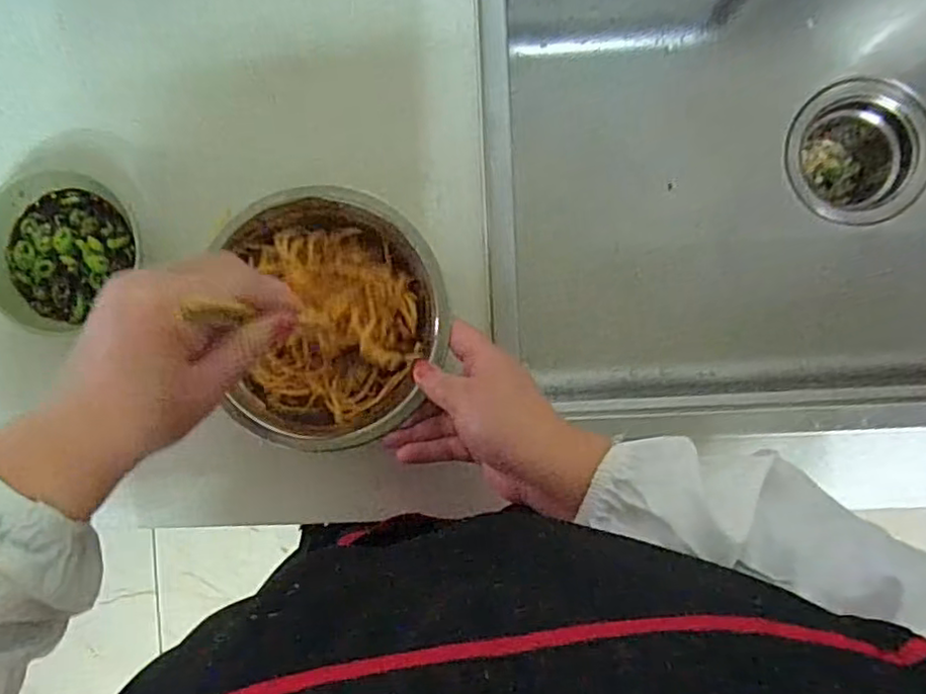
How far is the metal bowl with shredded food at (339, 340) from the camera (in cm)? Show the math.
Edge pixels: (328, 186), (328, 452)
Physical span ~ 18.6 cm
Span in pixels = 452 - 186 = 266 px
Focal length ~ 660 px
Distance = focal length * physical span / span in pixels = 660 * 18.6 / 266 = 46.2 cm
